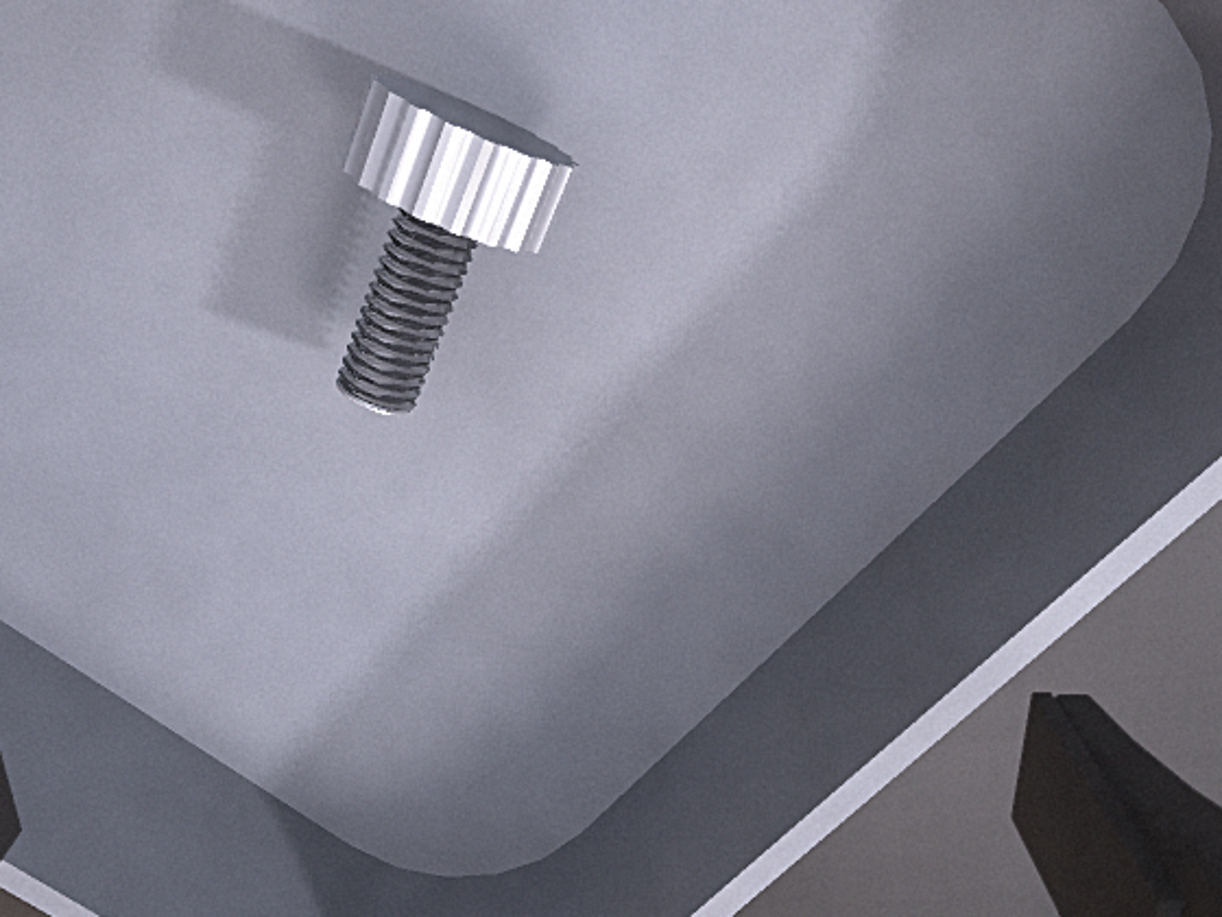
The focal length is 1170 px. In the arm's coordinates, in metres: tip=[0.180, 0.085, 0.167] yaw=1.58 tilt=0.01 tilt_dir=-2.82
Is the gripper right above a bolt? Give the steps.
Bolt: at (452, 188)
Spot straight below the gripper: (566, 325)
Gap right in the image ≈ -0.017 m
Gap up in the image ≈ 0.032 m
Image right, in the arm's axes = (cos(yaw), sin(yaw)) = (cos(1.58), sin(1.58)) = (-0.009, 1.000)
Image up, in the arm's axes = (-sin(yaw), cos(yaw)) = (-1.000, -0.009)
Move = gap right · image right + gap up · image up = -0.017 · (-0.009, 1.000) + 0.032 · (-1.000, -0.009) = (-0.032, -0.017) m
New position = tip + move = (0.180, 0.085) + (-0.032, -0.017) = (0.148, 0.068) m
Distance to move = √((-0.032)² + (-0.017)²) = 0.036 m
Lined up (within 0.02 m)? 0.036 ≥ 0.02, so no
